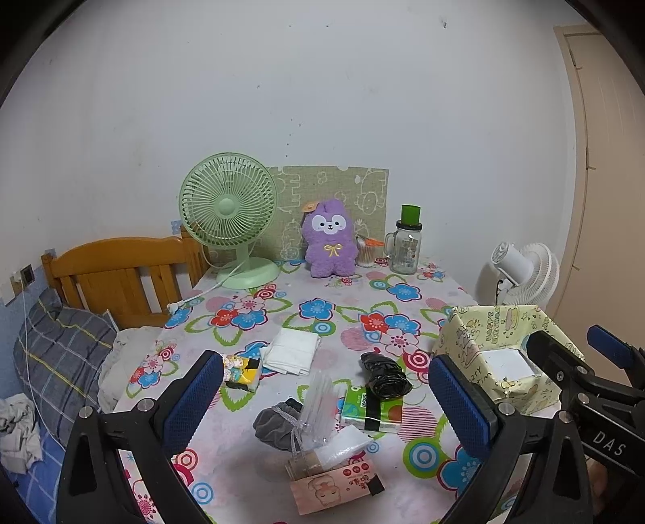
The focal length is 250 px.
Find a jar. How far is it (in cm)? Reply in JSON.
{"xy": [407, 247], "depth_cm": 64.6}
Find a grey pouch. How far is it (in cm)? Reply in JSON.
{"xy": [277, 423], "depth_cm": 24.1}
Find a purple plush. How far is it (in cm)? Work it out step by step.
Pixel: (330, 243)
Edge pixels: (306, 242), (355, 235)
Size in the image = sqrt((355 - 306)^2 + (242 - 235)^2) = 49 px
Actual size ≈ 13.7 cm
Depth = focal length * actual size / size in the image = 250 * 13.7 / 49 = 69.9 cm
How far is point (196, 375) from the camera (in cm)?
8.4
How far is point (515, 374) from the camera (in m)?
0.301
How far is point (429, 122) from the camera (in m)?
0.622
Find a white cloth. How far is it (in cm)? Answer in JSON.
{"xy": [292, 350], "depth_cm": 36.6}
